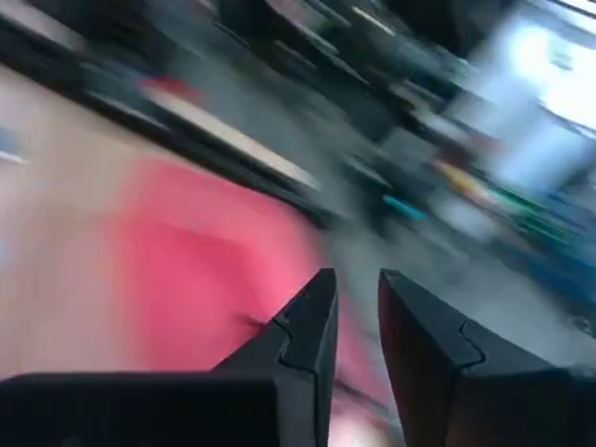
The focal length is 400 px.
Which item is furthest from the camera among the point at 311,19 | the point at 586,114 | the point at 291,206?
the point at 311,19

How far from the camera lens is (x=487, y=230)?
3434 millimetres

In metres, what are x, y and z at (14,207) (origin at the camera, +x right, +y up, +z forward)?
(-0.214, 0.012, 0.321)

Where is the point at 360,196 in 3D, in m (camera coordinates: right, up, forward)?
(0.596, 0.251, 3.810)

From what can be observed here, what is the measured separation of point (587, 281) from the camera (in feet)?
10.234

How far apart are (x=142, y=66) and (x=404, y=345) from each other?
21.71 inches

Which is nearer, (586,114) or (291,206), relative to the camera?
(291,206)

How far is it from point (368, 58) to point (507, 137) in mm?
1465

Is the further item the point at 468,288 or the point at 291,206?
the point at 468,288

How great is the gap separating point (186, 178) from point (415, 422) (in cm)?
36.6

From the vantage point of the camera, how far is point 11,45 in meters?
0.440

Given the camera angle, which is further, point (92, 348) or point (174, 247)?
point (174, 247)

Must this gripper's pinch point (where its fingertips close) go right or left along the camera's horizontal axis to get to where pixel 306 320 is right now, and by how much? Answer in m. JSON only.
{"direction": "left", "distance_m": 0.017}

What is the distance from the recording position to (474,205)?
3482mm

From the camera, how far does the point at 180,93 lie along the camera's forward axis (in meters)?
0.631

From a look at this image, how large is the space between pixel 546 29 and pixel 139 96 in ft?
12.278

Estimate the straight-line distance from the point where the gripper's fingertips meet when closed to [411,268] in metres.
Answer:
3.654

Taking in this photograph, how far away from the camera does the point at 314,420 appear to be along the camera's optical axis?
6.2 centimetres

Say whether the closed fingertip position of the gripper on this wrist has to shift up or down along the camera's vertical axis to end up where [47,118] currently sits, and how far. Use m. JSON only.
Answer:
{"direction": "up", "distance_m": 0.123}

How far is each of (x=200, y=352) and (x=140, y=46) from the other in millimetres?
362

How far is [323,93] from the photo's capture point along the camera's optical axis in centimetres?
401.1

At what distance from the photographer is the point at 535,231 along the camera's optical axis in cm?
328.9

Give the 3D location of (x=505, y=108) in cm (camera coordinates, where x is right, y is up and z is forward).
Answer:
(179.3, 99.0, 336.7)

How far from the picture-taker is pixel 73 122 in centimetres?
44.6

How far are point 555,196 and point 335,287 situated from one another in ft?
12.485

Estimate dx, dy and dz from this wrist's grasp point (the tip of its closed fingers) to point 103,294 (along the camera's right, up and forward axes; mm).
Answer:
(-165, -35, 210)

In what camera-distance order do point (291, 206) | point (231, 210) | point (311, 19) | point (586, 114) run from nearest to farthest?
point (231, 210) < point (291, 206) < point (586, 114) < point (311, 19)
